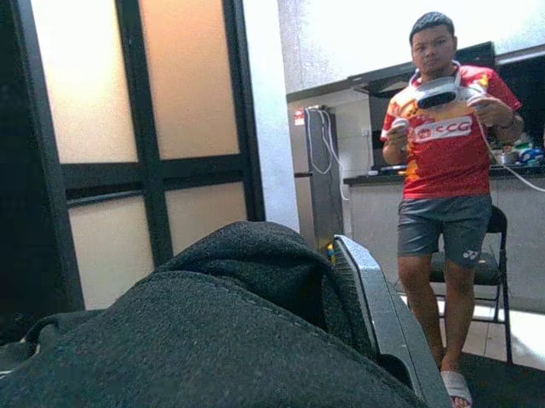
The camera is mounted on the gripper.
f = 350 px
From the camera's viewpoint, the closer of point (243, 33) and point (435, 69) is point (243, 33).
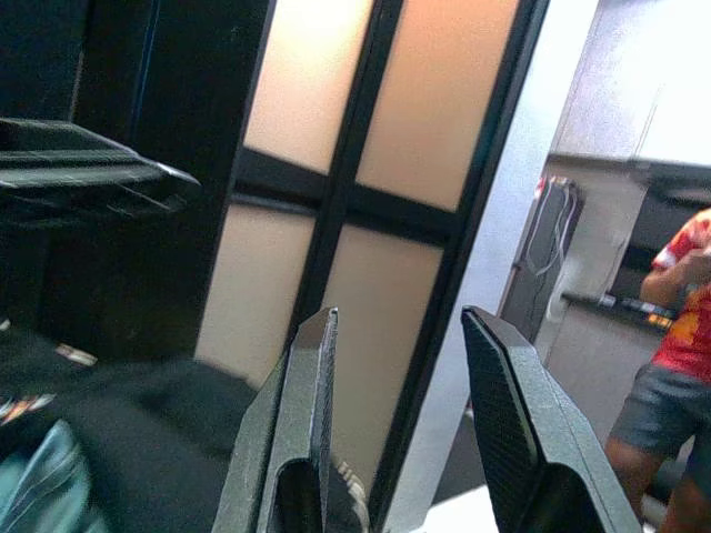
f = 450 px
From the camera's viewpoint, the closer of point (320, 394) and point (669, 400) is point (320, 394).
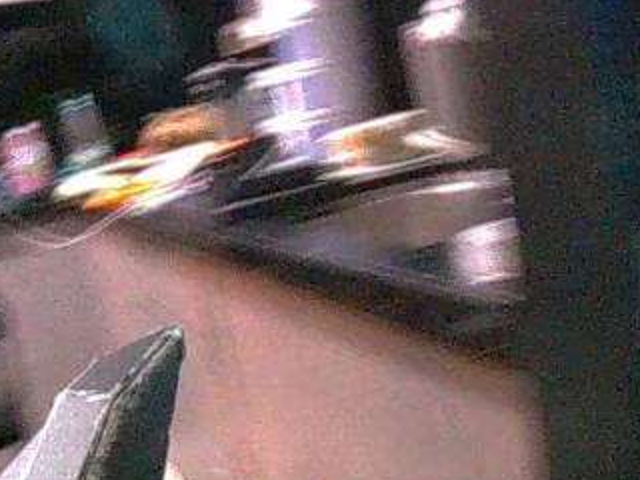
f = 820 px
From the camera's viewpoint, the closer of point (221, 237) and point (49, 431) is point (49, 431).
